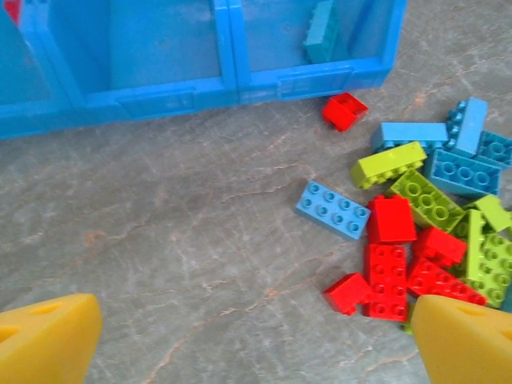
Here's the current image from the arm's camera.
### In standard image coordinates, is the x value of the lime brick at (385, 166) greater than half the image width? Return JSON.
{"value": "yes"}

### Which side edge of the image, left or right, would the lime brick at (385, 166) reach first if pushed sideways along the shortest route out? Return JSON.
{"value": "right"}

